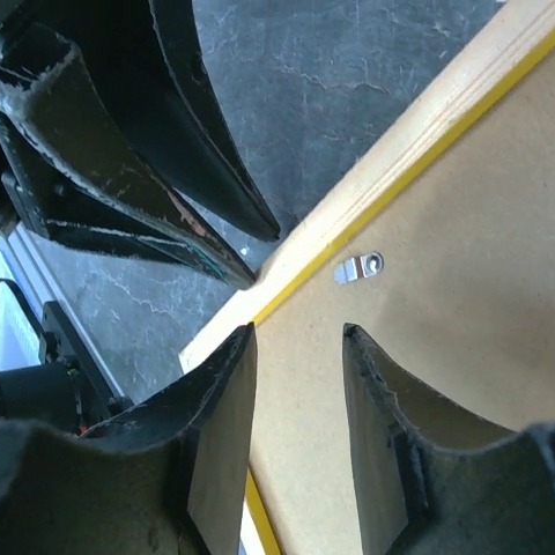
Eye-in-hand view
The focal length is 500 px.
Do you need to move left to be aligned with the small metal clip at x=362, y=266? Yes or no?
no
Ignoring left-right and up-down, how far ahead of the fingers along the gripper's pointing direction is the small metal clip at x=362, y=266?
roughly 34 millimeters
